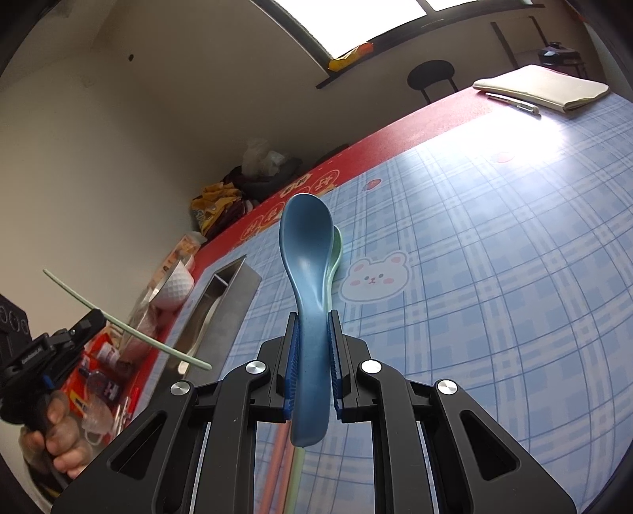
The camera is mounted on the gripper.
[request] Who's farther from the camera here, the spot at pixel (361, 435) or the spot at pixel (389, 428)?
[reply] The spot at pixel (361, 435)
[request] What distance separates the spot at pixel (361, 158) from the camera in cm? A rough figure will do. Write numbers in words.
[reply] Forty-two centimetres
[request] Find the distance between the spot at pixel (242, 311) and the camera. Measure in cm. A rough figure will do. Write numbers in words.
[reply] Twenty-nine centimetres
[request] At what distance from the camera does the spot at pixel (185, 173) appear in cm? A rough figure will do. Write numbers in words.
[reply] One hundred twelve centimetres
